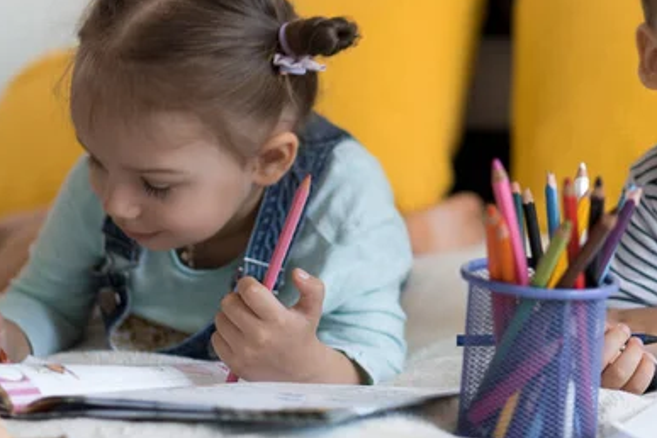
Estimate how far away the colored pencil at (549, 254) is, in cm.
75.1
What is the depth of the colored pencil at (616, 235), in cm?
76.6
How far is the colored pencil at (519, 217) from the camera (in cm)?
83.7
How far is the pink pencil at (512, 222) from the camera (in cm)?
77.6
